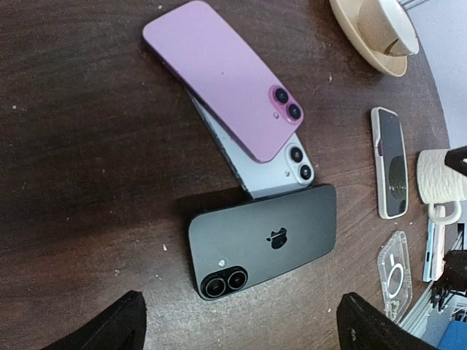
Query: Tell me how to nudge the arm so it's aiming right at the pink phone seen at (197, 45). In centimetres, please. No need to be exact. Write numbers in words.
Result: four centimetres to the left / eleven centimetres up
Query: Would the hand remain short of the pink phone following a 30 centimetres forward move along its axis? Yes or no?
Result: no
